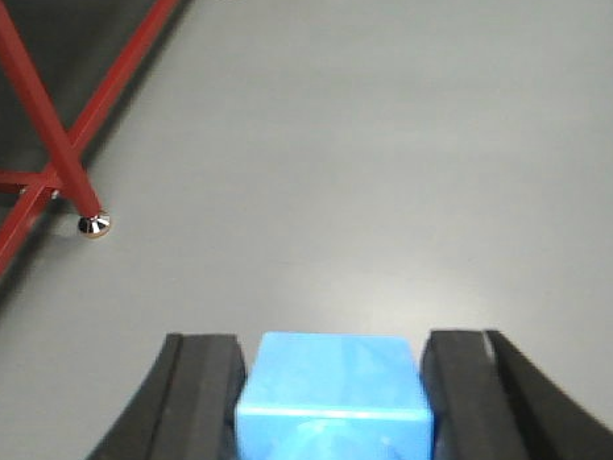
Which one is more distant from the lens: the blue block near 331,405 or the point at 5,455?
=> That's the point at 5,455.
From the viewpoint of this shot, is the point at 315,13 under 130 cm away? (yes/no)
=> No.
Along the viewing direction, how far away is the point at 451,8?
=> Around 223 cm.
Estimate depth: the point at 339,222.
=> I'd say 164 cm.
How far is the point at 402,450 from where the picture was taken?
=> Somewhere near 10 cm.
